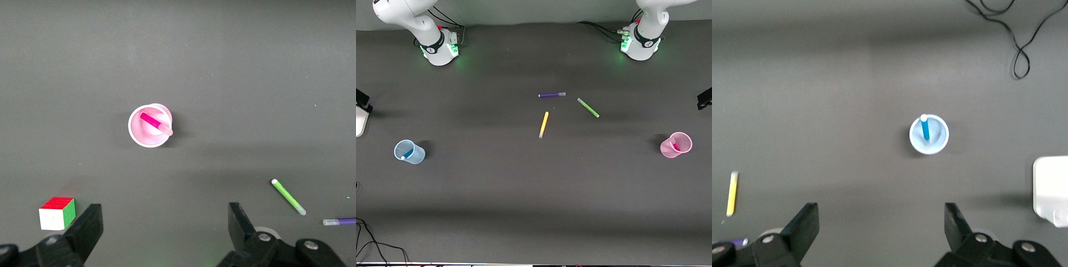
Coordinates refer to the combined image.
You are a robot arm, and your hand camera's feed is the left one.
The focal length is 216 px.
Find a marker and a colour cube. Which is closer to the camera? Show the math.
Marker: pixel (156, 124), depth ≈ 46.9 cm
Colour cube: pixel (56, 213), depth ≈ 54.0 cm
Comparison: 46.9 < 54.0
Closer: marker
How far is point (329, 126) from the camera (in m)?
0.534
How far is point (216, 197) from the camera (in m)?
0.582
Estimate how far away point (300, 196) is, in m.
0.575
